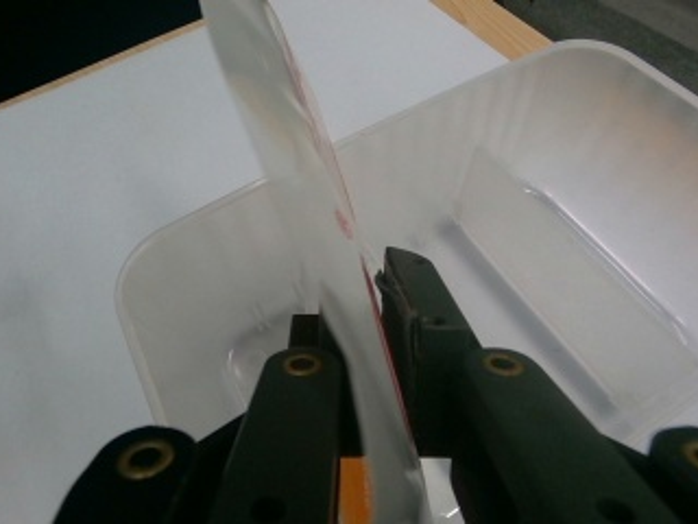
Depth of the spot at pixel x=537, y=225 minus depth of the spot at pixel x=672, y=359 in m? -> The front-to-back separation from the spot at pixel x=672, y=359 back to the spot at pixel x=537, y=225 is 0.032 metres.
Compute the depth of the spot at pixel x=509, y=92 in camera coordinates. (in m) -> The camera is separated from the spot at pixel x=509, y=92 by 0.220 metres.
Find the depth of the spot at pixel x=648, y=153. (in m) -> From the look of it, the spot at pixel x=648, y=153 is 0.217 metres from the camera.
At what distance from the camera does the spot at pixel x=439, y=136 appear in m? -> The spot at pixel x=439, y=136 sits 0.216 metres from the camera.
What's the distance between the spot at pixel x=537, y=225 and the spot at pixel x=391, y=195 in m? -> Going straight from the spot at pixel x=537, y=225 to the spot at pixel x=391, y=195 covers 0.068 metres.
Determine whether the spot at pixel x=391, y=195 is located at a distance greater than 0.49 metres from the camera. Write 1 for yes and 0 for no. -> 0
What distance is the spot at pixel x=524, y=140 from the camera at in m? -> In camera coordinates, the spot at pixel x=524, y=140 has a depth of 0.254 metres.
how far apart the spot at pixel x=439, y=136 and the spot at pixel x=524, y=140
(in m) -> The 3D distance between the spot at pixel x=439, y=136 and the spot at pixel x=524, y=140 comes to 0.065 metres.
